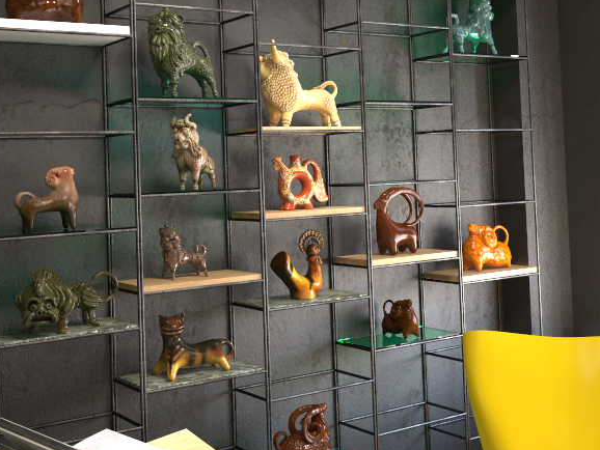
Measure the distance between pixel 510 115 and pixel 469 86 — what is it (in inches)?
9.5

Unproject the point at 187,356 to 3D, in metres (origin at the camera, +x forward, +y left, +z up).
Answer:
(3.39, 0.41, -0.47)

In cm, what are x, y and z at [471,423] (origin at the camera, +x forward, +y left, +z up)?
(446, -82, -94)

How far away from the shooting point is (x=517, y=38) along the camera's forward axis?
4.33 metres

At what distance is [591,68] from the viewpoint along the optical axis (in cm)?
435

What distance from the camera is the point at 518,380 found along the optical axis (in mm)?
3070

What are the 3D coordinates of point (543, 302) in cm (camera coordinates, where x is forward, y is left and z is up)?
(445, -117, -37)

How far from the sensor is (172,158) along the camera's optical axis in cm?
338

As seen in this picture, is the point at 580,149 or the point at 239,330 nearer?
the point at 239,330

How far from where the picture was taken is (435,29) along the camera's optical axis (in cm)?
428

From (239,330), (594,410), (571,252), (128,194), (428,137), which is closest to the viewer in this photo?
(594,410)

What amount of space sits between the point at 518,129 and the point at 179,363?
75.6 inches

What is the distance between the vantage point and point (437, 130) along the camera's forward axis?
14.1ft

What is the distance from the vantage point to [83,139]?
11.0 feet

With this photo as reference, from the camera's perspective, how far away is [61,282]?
10.4ft

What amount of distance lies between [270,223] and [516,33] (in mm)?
1572

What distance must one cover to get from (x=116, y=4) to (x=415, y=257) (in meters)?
1.60

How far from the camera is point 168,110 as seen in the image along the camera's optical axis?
11.6 ft

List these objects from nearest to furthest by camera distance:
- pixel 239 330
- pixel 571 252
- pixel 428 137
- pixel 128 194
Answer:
1. pixel 128 194
2. pixel 239 330
3. pixel 428 137
4. pixel 571 252

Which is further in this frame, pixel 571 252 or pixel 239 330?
pixel 571 252

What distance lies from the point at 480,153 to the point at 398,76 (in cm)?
62

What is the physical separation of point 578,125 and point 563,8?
0.59 m

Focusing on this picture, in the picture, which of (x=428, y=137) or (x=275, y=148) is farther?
(x=428, y=137)
